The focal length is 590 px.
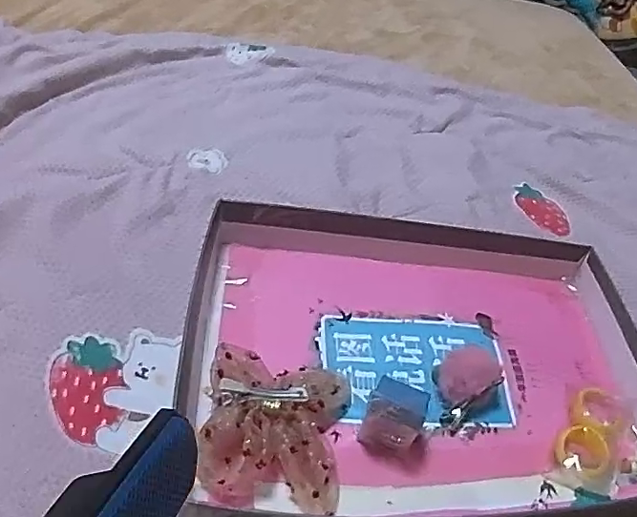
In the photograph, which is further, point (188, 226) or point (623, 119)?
point (623, 119)

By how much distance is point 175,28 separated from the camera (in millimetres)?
710

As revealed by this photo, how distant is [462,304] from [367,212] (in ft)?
0.37

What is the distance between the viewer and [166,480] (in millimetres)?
101

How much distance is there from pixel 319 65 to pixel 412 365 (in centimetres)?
40.8

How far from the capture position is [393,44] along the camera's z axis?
78.3 cm

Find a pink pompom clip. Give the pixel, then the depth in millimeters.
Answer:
(468, 377), 339 millimeters

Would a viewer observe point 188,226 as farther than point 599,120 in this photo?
No

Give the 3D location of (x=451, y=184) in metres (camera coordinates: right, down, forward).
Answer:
(0.122, -0.069, 0.530)

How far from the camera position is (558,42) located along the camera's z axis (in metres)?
0.95

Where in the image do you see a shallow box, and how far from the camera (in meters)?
[232, 231], 0.426 meters

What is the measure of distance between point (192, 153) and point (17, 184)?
153 millimetres

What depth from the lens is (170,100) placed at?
54.8 cm

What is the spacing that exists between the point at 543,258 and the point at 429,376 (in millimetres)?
160

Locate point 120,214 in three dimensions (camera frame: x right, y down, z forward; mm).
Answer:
(-150, -33, 426)

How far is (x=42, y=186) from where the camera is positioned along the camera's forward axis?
1.380 ft

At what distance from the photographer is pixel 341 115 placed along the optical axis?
23.03 inches

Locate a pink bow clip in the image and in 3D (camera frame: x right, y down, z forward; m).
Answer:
(265, 437), at (-0.028, 0.089, 0.287)

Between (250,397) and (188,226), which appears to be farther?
(188,226)

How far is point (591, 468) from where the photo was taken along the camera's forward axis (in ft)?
1.05
